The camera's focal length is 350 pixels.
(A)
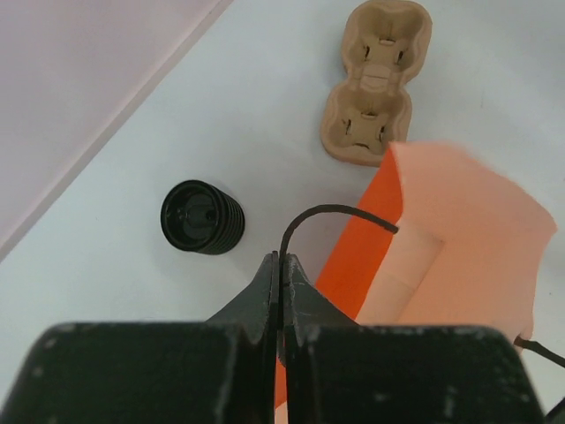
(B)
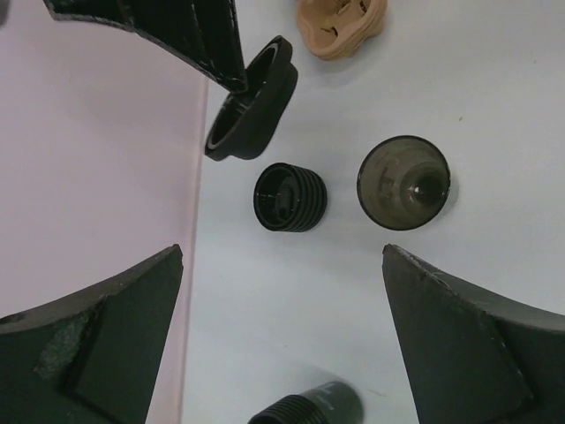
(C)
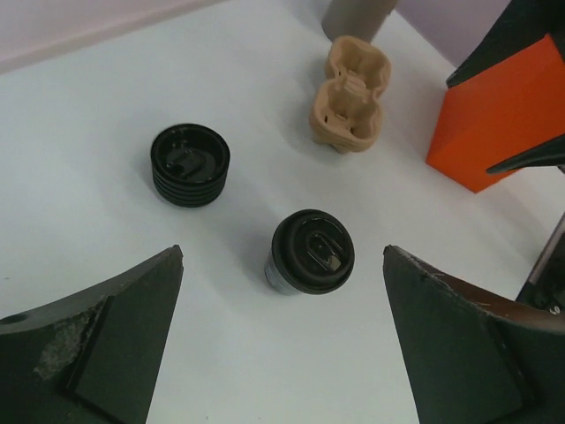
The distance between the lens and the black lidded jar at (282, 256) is 33.7 centimetres.
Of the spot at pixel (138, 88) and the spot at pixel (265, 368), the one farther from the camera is the spot at pixel (138, 88).
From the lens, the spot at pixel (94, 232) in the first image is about 56.0 centimetres away.
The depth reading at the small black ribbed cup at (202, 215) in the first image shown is 44.5 centimetres.
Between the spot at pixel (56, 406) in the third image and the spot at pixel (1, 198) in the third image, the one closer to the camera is the spot at pixel (56, 406) in the third image.
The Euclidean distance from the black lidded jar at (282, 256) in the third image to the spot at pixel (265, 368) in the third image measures 14.4 centimetres.
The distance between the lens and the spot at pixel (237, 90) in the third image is 53.5 centimetres.
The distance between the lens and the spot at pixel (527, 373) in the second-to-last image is 6.2 centimetres.
